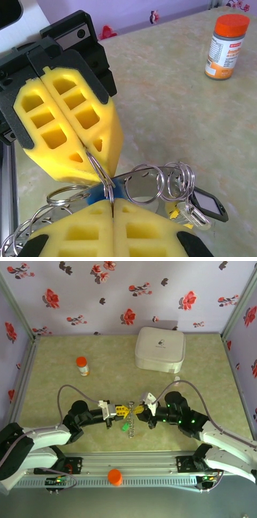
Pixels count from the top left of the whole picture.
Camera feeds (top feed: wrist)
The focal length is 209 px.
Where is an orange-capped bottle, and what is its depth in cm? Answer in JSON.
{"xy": [225, 40], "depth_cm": 36.0}
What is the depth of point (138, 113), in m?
0.39
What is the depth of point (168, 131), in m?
0.35
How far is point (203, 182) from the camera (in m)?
0.28
